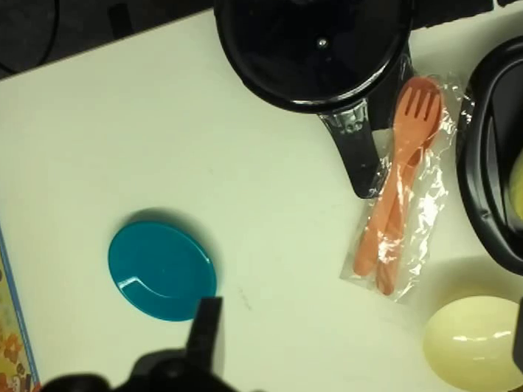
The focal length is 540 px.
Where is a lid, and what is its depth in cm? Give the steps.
Pixel: (314, 32)
Opposite edges: (223, 46), (403, 46)
Apparent size = 403 - 223 = 180 px
Real size ≈ 11.3 cm
Distance from the camera = focal length · real size / apparent size = 540 · 11.3 / 180 = 33.9 cm
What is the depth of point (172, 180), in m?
0.431
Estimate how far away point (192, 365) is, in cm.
11.8
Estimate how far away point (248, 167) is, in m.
0.409
